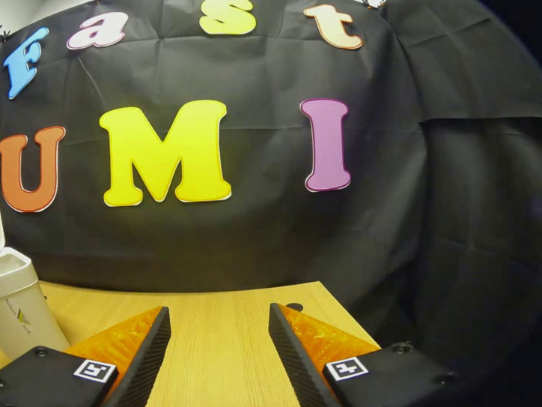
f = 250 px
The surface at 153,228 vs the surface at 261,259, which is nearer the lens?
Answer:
The surface at 153,228 is closer.
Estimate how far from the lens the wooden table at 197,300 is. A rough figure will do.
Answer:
I'd estimate 67 cm.
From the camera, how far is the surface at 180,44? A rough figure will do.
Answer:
It's roughly 56 cm from the lens.
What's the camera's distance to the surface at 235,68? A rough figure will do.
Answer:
I'd estimate 61 cm.
